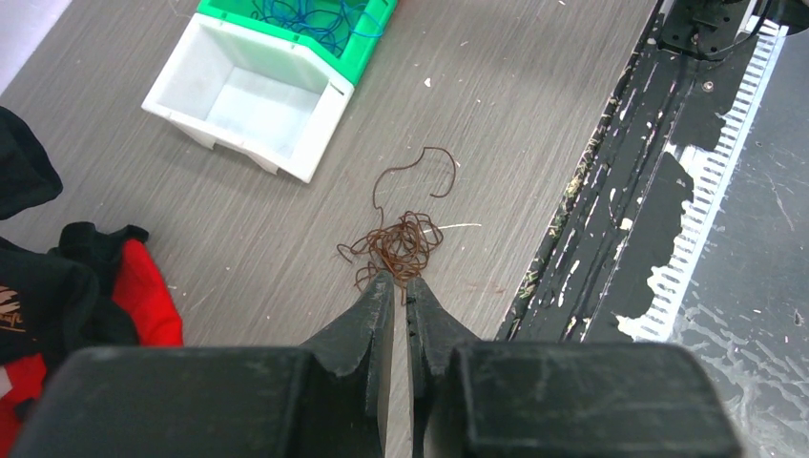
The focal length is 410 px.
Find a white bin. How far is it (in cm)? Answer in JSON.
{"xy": [248, 91], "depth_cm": 49.9}
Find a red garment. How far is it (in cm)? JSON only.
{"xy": [141, 296], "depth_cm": 44.5}
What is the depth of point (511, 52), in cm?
47.2
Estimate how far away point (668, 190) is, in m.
0.416
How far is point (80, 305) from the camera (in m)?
0.345
